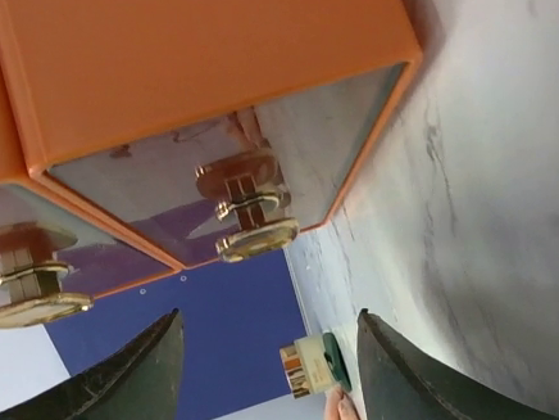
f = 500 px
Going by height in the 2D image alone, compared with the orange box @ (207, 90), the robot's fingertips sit lower.
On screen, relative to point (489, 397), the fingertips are higher.
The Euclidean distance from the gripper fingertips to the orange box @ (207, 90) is 8 cm.
